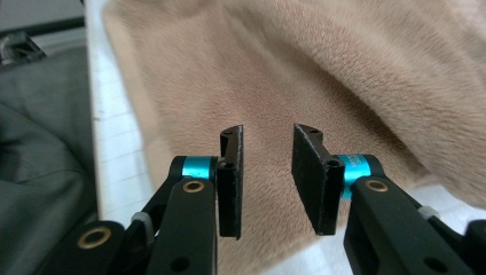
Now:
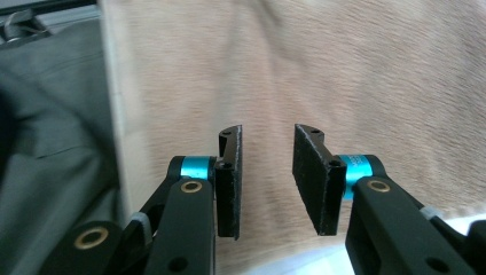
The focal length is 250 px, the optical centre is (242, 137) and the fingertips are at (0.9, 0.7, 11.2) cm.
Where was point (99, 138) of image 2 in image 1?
[82, 160]
